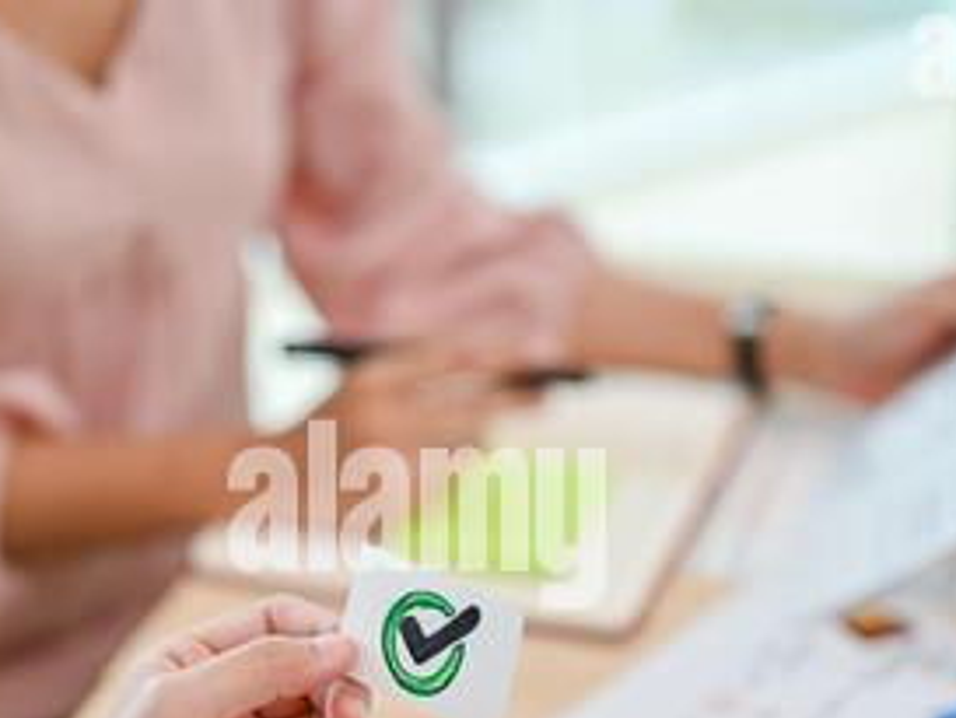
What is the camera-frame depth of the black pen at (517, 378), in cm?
102.4
